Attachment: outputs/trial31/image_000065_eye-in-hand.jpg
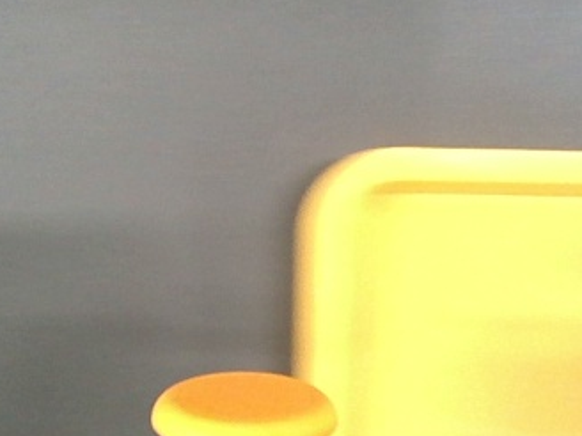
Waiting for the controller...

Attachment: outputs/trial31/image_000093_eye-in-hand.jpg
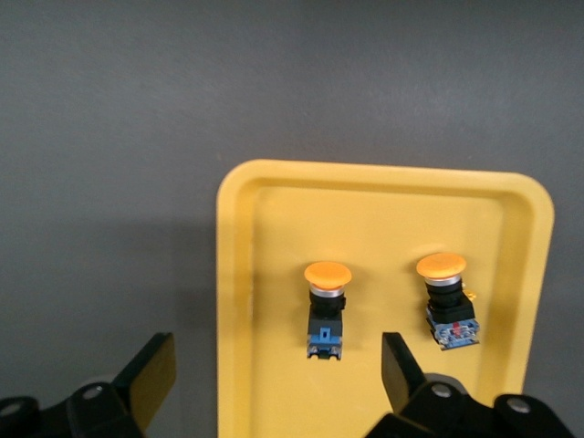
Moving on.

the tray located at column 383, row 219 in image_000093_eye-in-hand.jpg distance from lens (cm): 31.0
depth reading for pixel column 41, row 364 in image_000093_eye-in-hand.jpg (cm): 37.2
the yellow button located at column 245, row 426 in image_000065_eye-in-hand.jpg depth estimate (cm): 13.5
